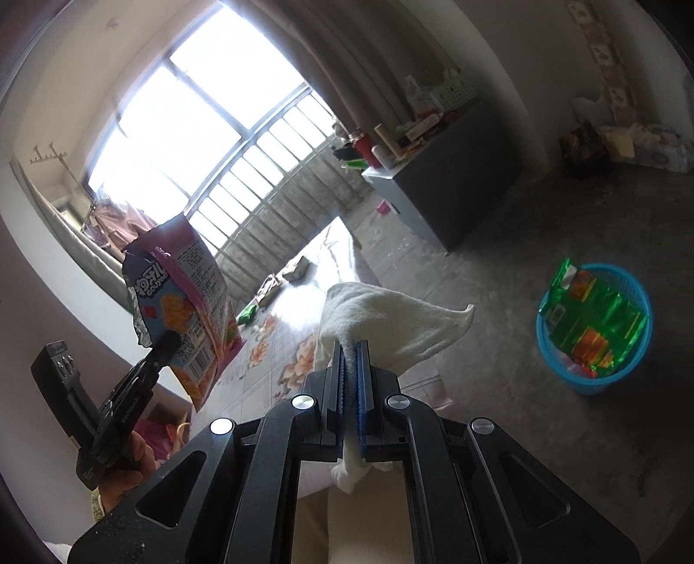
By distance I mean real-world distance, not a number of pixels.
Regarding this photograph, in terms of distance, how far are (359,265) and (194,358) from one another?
0.310m

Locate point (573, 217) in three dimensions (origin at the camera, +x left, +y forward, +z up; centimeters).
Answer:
(-73.7, 66.7, 23.1)

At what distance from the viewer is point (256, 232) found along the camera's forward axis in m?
2.121

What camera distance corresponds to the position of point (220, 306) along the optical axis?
11.50 inches

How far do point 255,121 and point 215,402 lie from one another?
214.6 centimetres

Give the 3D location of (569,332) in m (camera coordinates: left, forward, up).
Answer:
(-0.395, 0.376, -0.087)

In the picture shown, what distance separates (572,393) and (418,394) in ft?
1.602

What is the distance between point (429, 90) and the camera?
2.670 feet

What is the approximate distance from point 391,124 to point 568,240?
866 millimetres

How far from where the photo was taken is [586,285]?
359 millimetres

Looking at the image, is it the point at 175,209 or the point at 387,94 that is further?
the point at 175,209

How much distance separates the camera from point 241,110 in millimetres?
1719

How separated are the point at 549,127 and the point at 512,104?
0.661 feet

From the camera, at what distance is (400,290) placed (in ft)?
3.574

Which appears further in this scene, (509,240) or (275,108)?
(275,108)

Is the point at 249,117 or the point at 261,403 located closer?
the point at 261,403

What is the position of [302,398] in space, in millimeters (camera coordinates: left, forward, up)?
(18, 81, -37)

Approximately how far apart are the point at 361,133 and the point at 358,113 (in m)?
0.115

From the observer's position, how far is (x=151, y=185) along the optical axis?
68.70 inches

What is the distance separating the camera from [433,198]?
91.4 centimetres

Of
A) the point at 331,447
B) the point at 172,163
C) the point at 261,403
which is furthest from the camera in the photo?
the point at 172,163

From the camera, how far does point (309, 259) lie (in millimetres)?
649

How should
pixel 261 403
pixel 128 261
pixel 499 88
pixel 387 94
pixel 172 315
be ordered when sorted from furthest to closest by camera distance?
pixel 387 94 > pixel 499 88 > pixel 261 403 > pixel 172 315 > pixel 128 261
